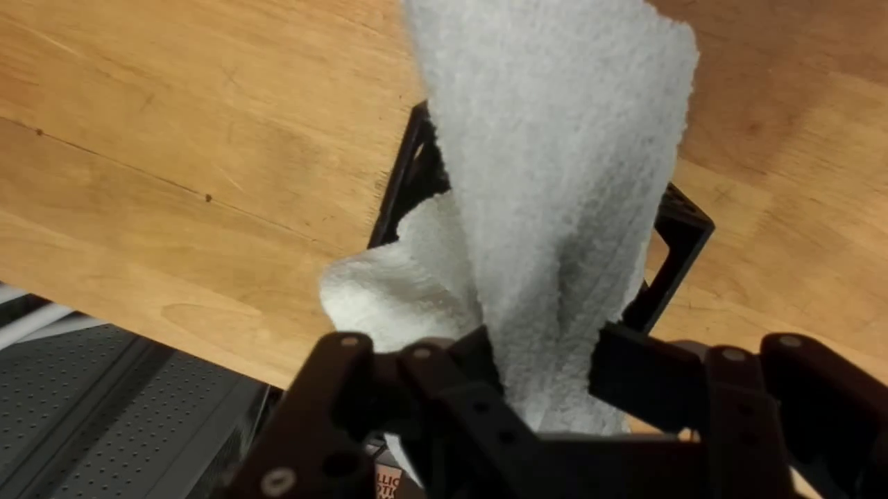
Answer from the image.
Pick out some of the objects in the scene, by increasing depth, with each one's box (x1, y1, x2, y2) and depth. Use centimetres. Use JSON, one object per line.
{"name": "gray perforated metal panel", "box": [33, 347, 241, 499], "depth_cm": 98.0}
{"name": "gray perforated metal panel", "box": [0, 326, 133, 471], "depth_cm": 99.9}

